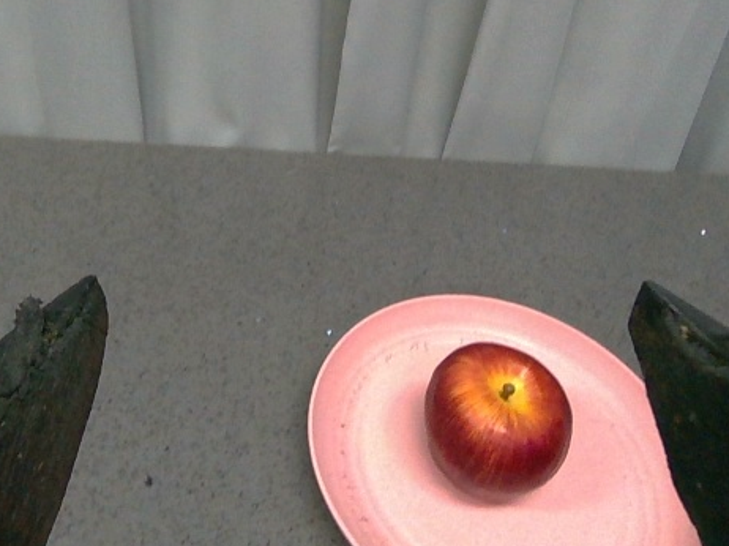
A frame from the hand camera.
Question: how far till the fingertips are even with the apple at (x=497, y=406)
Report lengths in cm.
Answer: Roughly 15.5 cm.

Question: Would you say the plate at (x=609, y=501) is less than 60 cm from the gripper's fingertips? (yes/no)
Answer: yes

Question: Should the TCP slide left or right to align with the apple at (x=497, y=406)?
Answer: Right, no doubt.

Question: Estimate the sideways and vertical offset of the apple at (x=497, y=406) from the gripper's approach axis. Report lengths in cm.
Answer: The gripper should go 9.4 cm right and 20.4 cm down.

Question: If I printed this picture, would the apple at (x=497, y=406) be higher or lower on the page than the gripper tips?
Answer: The apple at (x=497, y=406) is lower in the picture.

